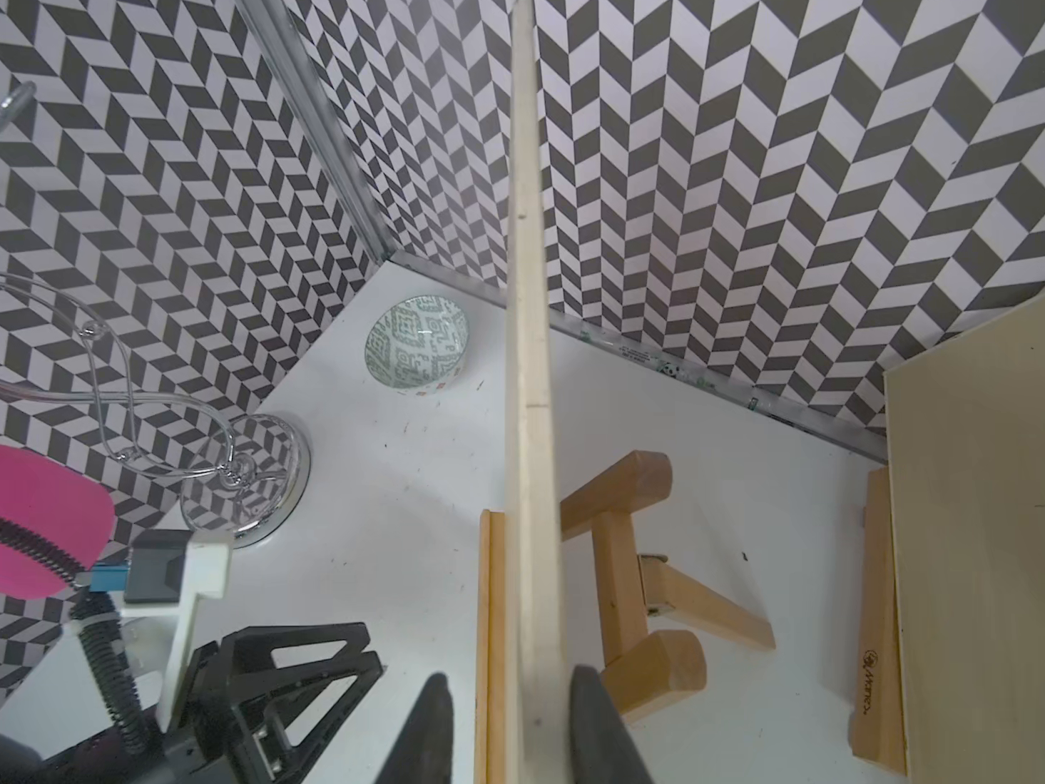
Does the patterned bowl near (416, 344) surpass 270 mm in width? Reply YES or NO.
NO.
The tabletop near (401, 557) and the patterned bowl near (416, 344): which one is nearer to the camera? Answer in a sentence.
Of the tabletop near (401, 557) and the patterned bowl near (416, 344), the camera is closer to the tabletop.
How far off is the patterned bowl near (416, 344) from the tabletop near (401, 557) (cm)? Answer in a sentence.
The actual distance between the tabletop near (401, 557) and the patterned bowl near (416, 344) is close to 24.5 cm.
